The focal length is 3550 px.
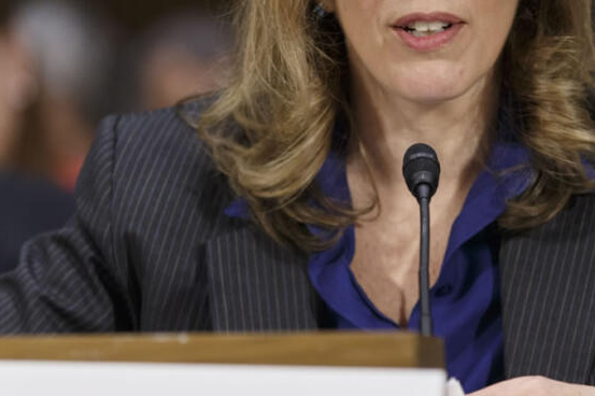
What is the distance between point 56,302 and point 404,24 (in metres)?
0.58

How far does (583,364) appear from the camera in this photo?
429 centimetres

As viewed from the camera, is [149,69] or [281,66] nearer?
[281,66]

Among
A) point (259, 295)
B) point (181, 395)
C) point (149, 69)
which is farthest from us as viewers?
point (149, 69)

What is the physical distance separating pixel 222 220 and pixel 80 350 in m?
1.80

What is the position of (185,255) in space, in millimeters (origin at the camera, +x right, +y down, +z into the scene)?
(-144, 74, 4564)

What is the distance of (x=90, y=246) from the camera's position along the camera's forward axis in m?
4.70

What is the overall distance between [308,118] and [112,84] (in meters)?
6.90

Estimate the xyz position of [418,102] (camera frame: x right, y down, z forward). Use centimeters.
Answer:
(16, -13, 469)

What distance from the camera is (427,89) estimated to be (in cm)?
449

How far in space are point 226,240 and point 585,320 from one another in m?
0.50

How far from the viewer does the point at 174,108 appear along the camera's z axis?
4.94 m

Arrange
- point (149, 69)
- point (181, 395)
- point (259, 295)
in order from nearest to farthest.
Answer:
point (181, 395) < point (259, 295) < point (149, 69)

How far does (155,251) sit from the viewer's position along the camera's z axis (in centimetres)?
457

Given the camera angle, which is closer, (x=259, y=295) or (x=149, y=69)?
(x=259, y=295)

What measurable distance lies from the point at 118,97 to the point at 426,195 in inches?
301

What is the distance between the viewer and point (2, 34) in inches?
374

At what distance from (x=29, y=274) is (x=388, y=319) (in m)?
0.52

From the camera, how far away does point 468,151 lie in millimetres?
4760

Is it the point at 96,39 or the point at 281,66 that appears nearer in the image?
the point at 281,66

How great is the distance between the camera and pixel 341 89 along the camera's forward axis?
495 centimetres

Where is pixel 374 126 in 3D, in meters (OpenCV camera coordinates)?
(0.11, -0.10, 4.83)

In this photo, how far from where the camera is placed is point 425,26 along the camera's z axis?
451 cm
